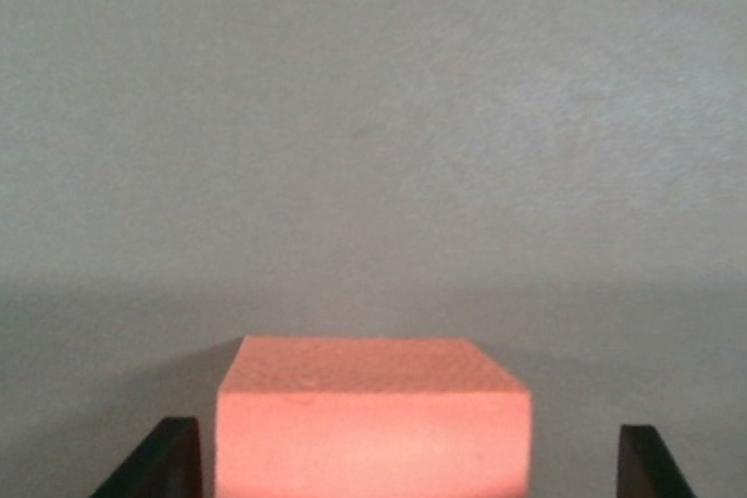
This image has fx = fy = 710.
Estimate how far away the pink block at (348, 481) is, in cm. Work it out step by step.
True size ~ 5.1 cm
Endpoints: (217, 480), (525, 483)
Size in pixels = sqrt((525 - 217)**2 + (483 - 480)**2) = 308 px
Distance = focal length * true size / size in pixels = 710 * 5.1 / 308 = 11.8 cm
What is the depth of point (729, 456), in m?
0.207
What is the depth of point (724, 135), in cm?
21.0
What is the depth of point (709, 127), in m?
0.209
